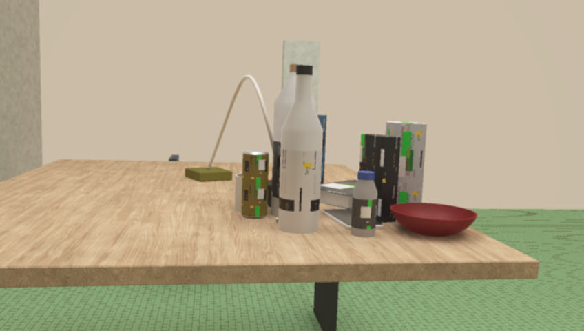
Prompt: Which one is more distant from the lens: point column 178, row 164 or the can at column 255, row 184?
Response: point column 178, row 164

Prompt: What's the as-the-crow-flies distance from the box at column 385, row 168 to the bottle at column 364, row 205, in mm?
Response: about 144 millimetres

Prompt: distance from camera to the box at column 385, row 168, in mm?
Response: about 1043 millimetres

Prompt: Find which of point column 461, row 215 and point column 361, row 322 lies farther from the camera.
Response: point column 361, row 322

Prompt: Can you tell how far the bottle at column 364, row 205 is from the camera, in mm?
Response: about 929 millimetres

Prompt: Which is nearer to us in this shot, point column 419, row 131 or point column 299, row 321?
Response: point column 419, row 131

